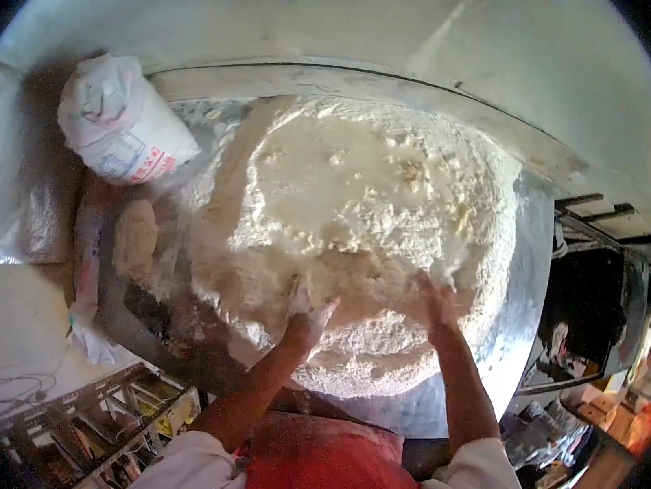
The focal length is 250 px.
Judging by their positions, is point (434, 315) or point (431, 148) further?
point (431, 148)

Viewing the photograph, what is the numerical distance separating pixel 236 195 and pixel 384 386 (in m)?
0.533

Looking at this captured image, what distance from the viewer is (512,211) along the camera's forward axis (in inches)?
19.36

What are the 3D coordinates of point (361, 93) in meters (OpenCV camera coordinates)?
(0.078, -0.315, 0.449)

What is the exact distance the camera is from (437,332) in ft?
1.187

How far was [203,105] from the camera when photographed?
563 mm

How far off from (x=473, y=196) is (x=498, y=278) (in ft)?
0.665

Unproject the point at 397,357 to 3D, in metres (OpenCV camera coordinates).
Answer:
(0.146, 0.226, 0.452)

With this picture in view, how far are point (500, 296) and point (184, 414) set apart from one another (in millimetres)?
1120

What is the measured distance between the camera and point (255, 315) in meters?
0.478

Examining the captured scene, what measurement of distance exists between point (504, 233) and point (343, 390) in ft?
1.614

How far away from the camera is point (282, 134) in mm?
488

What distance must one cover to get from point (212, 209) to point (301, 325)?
352 mm

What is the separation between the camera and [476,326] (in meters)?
0.476

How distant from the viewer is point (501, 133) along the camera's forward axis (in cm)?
41.2

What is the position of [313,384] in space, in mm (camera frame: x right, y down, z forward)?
(-25, 309, 490)

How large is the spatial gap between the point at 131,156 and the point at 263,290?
1.419 feet

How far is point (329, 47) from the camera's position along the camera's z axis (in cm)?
36.7

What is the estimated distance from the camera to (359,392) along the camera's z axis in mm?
485

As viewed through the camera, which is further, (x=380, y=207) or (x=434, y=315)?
(x=380, y=207)

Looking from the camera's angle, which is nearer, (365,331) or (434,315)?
(434,315)
